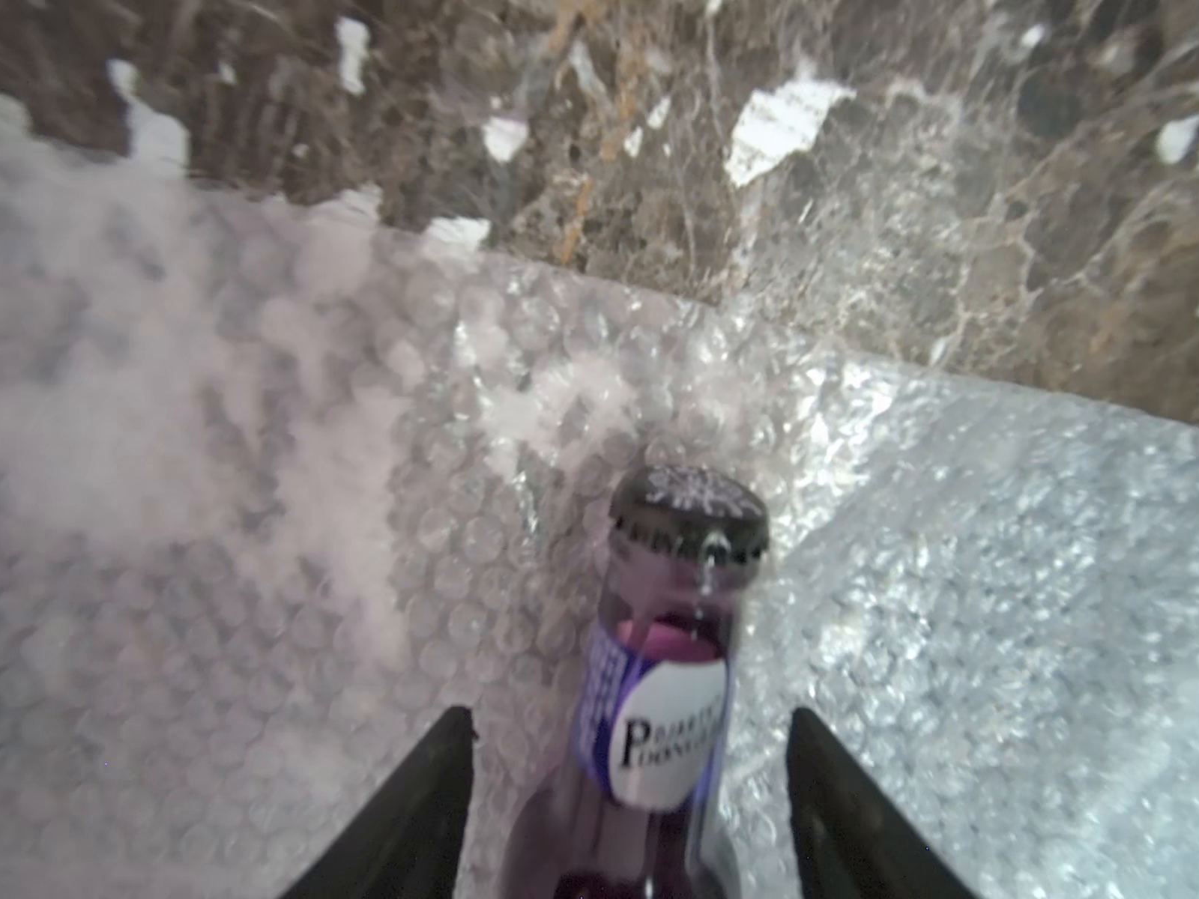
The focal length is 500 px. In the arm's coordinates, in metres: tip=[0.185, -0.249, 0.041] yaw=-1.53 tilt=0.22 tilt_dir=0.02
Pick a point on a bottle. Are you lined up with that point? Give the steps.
Bottle: pixel (617, 828)
Going straight down, the gripper lands at: (628, 733)
Gap right in the picture ≈ -0.001 m
Gap up in the picture ≈ -0.008 m
Picture right, in the arm's axes = (cos(yaw), sin(yaw)) = (cos(-1.53), sin(-1.53)) = (0.041, -0.999)
Picture up, in the arm's axes = (-sin(yaw), cos(yaw)) = (0.999, 0.041)
Move = gap right * picture right + gap up * picture up = -0.001 * (0.041, -0.999) + (-0.008) * (0.999, 0.041) = (-0.008, 0.001) m
New position = tip + move = (0.185, -0.249) + (-0.008, 0.001) = (0.177, -0.248) m
Length of the move = sqrt((-0.008)^2 + 0.001^2) = 0.008 m
Lined up (within 0.02 m)? 0.008 < 0.02, so yes
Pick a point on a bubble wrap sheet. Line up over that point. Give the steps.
Bubble wrap sheet: pixel (287, 432)
Going straight down, the gripper lands at: (628, 733)
Gap right in the picture ≈ -0.075 m
Gap up in the picture ≈ 0.049 m
Picture right, in the arm's axes = (cos(yaw), sin(yaw)) = (cos(-1.53), sin(-1.53)) = (0.041, -0.999)
Picture up, in the arm's axes = (-sin(yaw), cos(yaw)) = (0.999, 0.041)
Move = gap right * picture right + gap up * picture up = -0.075 * (0.041, -0.999) + 0.049 * (0.999, 0.041) = (0.046, 0.077) m
New position = tip + move = (0.185, -0.249) + (0.046, 0.077) = (0.231, -0.172) m
Length of the move = sqrt(0.046^2 + 0.077^2) = 0.090 m
Lined up to begin with (within 0.02 m)? 0.090 >= 0.02, so no
